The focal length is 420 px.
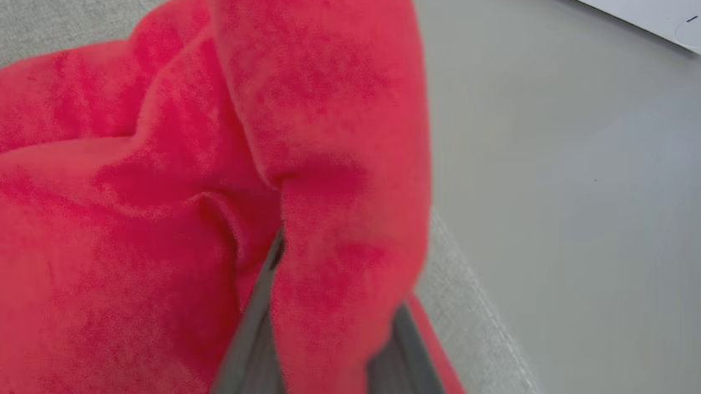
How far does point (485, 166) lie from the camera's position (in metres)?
0.583

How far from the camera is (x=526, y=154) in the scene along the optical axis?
23.82 inches

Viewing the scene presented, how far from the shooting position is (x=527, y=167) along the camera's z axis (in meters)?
0.600

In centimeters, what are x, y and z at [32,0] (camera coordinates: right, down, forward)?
(-13.2, -8.2, 15.4)

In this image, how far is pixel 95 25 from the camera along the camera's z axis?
16.1cm

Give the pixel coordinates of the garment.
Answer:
(77, 262)

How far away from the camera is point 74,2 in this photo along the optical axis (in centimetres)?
16.1

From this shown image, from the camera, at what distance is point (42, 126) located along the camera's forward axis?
0.117 meters

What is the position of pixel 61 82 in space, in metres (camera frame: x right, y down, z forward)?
(-0.091, -0.036, 0.120)

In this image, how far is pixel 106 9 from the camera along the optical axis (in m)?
0.165

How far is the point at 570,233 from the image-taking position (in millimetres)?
594
